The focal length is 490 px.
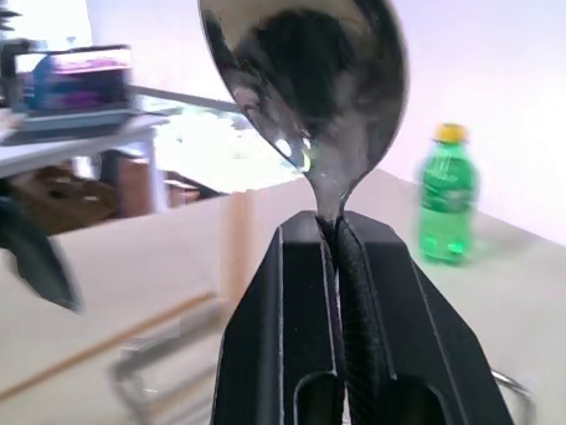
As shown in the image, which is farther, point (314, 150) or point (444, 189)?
point (444, 189)

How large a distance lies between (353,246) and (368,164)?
0.023 m

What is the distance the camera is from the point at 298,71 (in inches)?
3.86

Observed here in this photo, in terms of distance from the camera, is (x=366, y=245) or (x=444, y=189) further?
(x=444, y=189)

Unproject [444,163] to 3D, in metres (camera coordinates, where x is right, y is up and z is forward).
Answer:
(0.182, 0.056, 0.559)

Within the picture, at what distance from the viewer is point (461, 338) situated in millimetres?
66

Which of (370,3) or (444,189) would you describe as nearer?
(370,3)

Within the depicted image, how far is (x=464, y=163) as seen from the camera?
0.564 metres

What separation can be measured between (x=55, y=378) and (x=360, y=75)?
416 mm

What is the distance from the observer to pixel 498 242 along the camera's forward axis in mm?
619

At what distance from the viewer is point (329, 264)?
0.077m

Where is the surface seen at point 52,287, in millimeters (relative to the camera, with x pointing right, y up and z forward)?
(-99, -32, 204)

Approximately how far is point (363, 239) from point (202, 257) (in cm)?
53.0

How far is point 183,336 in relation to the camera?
264 millimetres

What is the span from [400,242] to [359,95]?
0.031 metres

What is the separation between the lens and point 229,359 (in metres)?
0.063

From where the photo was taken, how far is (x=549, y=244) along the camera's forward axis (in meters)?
0.612

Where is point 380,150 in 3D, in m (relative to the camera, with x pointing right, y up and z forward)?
(0.019, 0.012, 0.099)

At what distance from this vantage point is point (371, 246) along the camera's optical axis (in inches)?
3.22

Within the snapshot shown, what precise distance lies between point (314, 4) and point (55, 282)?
0.553ft
